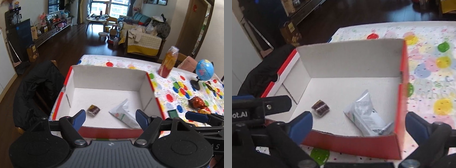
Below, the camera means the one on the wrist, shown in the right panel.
> How much is the width of the small dark wrapped snack at pixel column 320, row 108 (mm)? Just the number.
33
> From where the camera stands, is the white packet at pixel column 367, row 116 or the dotted tablecloth at pixel column 441, row 63 closer?
white packet
> Give me the range from the camera to the small dark wrapped snack at pixel column 320, row 108. In mm, please. Just the number.
376
